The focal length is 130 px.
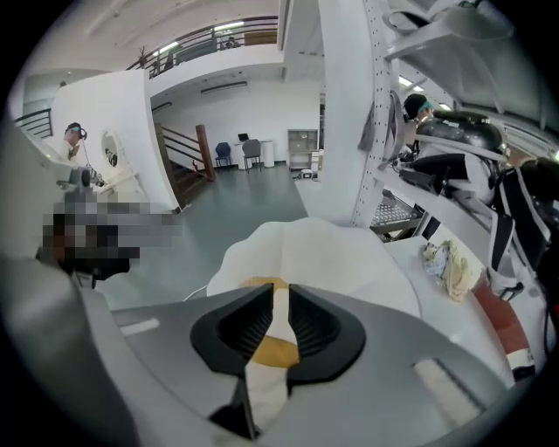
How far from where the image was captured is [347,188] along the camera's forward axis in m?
0.519

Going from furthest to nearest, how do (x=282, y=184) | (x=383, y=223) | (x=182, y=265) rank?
(x=282, y=184) > (x=182, y=265) > (x=383, y=223)

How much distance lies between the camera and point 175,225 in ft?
4.598

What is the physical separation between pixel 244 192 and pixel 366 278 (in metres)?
2.070

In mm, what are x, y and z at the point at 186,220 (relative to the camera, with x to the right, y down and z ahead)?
(-1229, -5, 1487)

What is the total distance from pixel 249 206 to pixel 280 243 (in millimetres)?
1190

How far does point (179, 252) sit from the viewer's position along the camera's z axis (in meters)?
1.046

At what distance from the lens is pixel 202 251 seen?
41.69 inches

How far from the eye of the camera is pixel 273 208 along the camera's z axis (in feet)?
5.355

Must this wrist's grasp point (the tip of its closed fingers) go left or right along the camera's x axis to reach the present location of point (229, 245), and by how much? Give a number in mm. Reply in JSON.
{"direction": "left", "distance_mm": 463}

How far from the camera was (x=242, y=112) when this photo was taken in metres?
2.804

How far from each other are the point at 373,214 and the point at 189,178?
10.157 feet

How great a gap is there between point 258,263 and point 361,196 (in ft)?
1.806

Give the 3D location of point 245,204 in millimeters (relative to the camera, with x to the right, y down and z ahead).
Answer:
(-488, -218, 1739)

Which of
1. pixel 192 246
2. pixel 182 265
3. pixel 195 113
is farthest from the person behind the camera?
pixel 195 113

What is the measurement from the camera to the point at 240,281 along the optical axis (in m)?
0.586

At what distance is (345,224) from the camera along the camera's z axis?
60.5 cm

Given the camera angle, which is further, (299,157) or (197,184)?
(299,157)

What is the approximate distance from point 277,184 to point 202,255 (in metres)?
1.707

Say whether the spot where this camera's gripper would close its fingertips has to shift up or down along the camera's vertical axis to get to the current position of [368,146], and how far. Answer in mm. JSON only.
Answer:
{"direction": "up", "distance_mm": 313}

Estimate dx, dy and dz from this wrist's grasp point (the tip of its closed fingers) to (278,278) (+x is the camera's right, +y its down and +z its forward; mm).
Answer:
(-12, 224, 503)

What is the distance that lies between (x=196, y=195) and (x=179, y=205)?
54.1 cm

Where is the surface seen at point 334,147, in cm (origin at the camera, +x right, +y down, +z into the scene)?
(21.8, -30.7, 49.6)

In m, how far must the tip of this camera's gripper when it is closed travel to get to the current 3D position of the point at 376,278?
0.337

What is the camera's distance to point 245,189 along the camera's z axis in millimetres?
2208

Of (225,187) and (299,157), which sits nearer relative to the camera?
(225,187)

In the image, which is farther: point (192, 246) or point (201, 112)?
point (201, 112)
